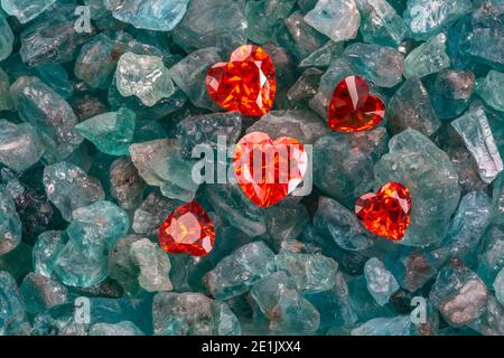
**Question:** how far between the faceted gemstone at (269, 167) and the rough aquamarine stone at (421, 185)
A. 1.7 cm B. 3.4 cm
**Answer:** A

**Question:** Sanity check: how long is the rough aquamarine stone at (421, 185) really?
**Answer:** 1.3 cm

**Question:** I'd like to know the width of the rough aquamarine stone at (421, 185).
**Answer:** 0.9 cm

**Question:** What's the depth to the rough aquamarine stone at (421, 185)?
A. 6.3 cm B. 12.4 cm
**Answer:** B

